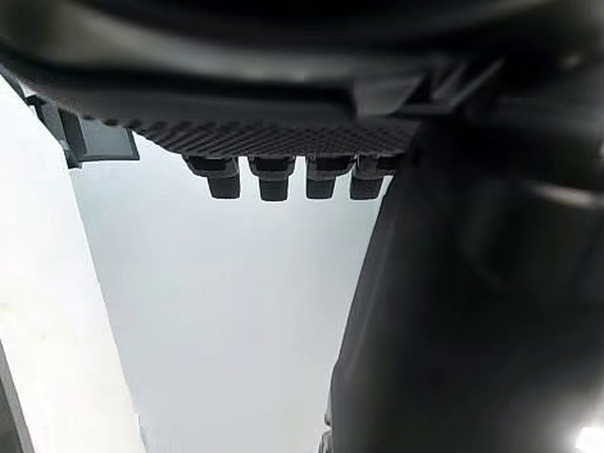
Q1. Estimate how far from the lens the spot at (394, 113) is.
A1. about 5.8 cm

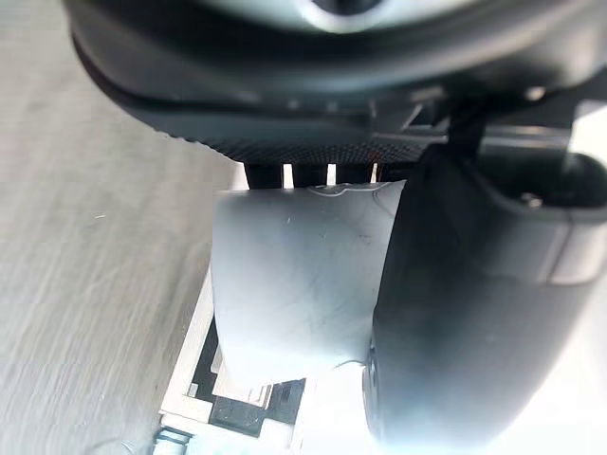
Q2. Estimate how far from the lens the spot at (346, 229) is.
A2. about 8.8 cm

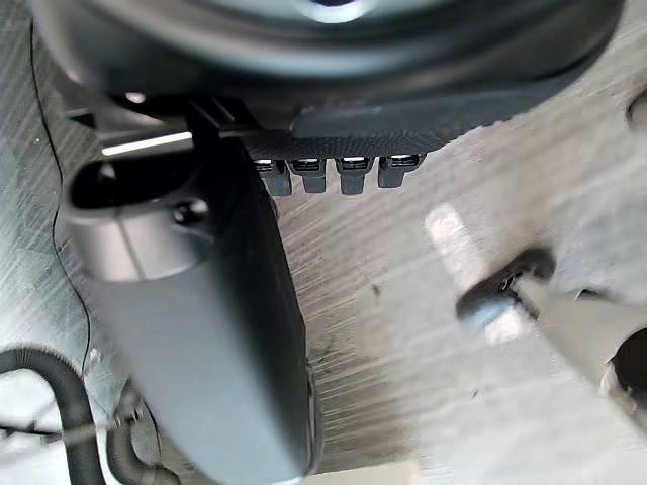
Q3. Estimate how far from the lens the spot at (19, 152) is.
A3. about 105.1 cm

